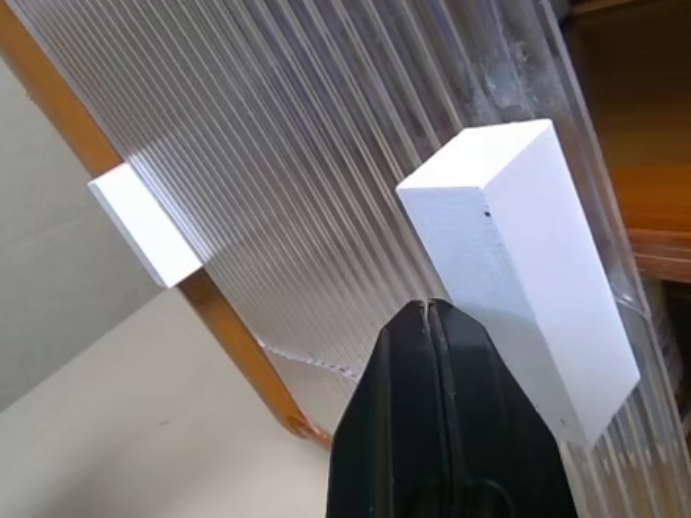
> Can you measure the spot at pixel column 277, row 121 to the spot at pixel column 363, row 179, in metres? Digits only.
0.031
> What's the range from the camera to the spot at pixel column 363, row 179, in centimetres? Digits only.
14.2
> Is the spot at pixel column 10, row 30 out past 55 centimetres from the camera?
No.
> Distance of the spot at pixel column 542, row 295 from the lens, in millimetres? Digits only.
90
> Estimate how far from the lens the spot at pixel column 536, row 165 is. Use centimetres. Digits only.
8.9
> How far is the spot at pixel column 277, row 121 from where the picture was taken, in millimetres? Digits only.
157
